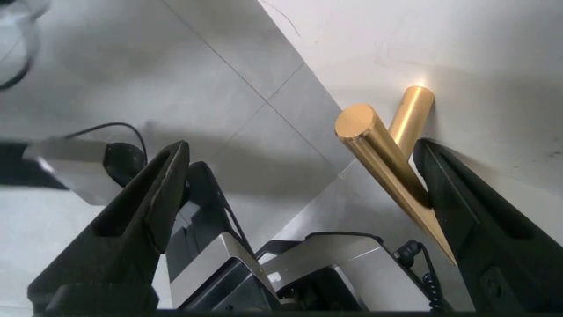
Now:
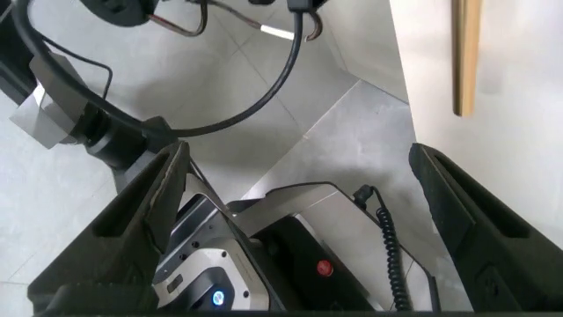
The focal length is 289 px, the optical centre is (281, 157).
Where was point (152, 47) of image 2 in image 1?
[180, 106]
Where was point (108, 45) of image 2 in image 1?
[141, 107]
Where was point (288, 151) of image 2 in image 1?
[322, 189]
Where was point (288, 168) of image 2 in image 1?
[322, 206]
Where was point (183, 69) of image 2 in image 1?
[210, 123]
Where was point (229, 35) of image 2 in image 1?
[254, 91]
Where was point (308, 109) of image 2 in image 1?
[344, 151]
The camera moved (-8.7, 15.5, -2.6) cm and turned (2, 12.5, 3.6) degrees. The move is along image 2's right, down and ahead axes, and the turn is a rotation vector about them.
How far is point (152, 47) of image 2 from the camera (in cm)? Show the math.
Same point in image 1: (180, 106)
Lens distortion: small
With the camera's turn undone = (180, 106) rotated by (-2, -12.5, -3.6) degrees = (100, 121)
Shift in y = 121 − 47 = 74 px
Pixels from centre = 121 − 157 = -36 px
Depth = (focal length × move down − pixels from centre × move ahead) ÷ shift = (289 × 15.5 − (-36) × (-2.6)) ÷ 74 = (4479.5 − 93.6) ÷ 74 = 4385.9 ÷ 74 = 59.3 cm
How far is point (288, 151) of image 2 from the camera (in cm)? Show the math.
Same point in image 1: (322, 189)
Lens distortion: small
With the camera's turn undone = (322, 189) rotated by (-2, -12.5, -3.6) degrees = (261, 198)
Shift in y = 198 − 151 = 47 px
Pixels from centre = 198 − 157 = 41 px
Depth = (focal length × move down − pixels from centre × move ahead) ÷ shift = (289 × 15.5 − 41 × (-2.6)) ÷ 47 = (4479.5 − (-106.6)) ÷ 47 = 4586.1 ÷ 47 = 97.6 cm
